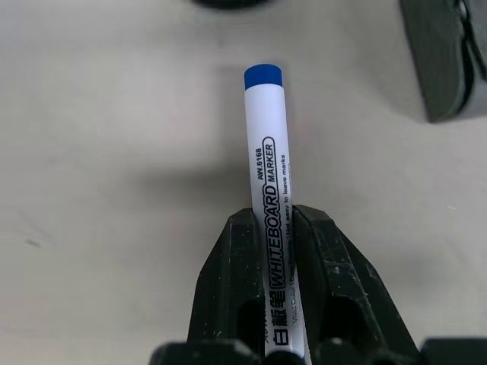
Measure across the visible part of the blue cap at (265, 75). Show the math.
Real size ≈ 1.2 cm
Endpoints: (244, 77), (281, 74)
Apparent size = √((281 - 244)² + (77 - 74)²) = 37 px
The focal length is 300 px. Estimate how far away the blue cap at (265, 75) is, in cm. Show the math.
Depth = focal length · real size / apparent size = 300 · 1.2 / 37 = 9.7 cm
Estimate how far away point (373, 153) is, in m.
0.111
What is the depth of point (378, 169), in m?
0.111
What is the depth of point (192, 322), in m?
0.061
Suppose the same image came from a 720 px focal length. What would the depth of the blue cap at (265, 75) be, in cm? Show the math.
Depth = focal length · real size / apparent size = 720 · 1.2 / 37 = 23.4 cm
